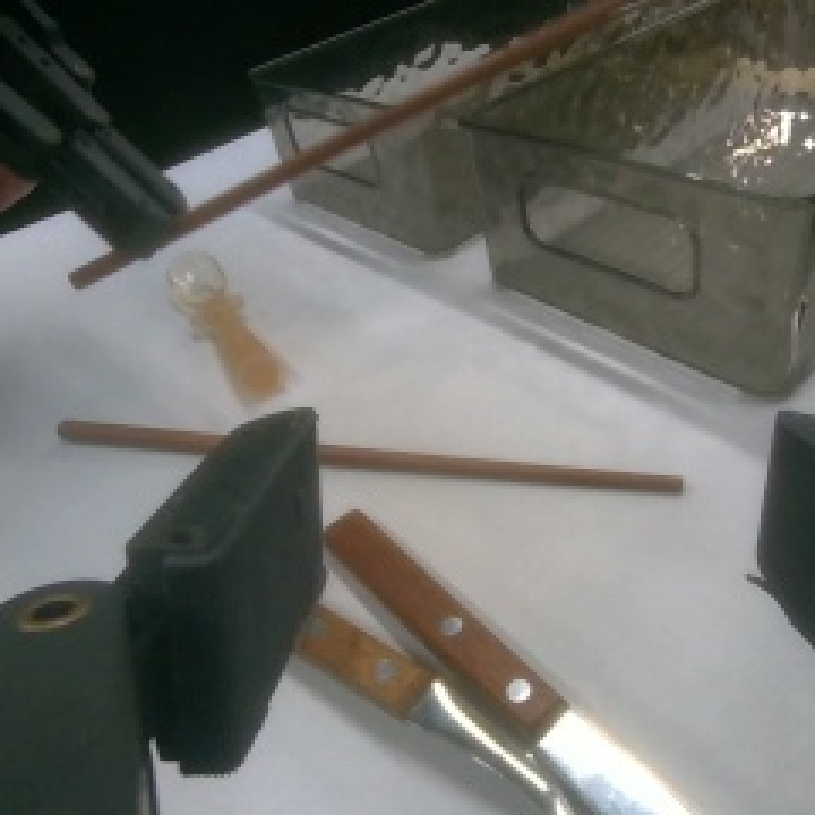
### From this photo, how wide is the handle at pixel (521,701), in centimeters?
1.4 cm

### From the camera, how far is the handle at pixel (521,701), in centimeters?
17.4 cm

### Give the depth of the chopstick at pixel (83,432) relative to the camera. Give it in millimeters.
306 mm

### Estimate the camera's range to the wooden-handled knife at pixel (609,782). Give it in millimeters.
163 mm

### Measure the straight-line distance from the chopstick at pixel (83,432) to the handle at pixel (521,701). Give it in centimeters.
22.6 cm

